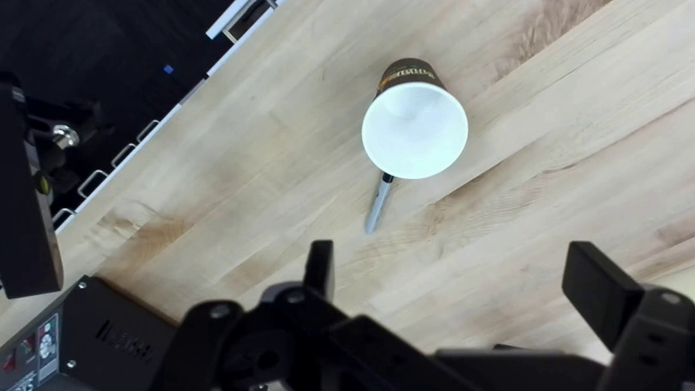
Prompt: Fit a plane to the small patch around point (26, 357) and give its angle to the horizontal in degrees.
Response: 67°

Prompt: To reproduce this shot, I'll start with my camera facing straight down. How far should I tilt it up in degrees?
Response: 35°

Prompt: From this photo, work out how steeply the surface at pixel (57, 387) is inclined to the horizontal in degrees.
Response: 6°

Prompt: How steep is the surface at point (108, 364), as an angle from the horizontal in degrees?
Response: 90°

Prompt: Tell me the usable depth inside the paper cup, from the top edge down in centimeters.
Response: 10 centimetres

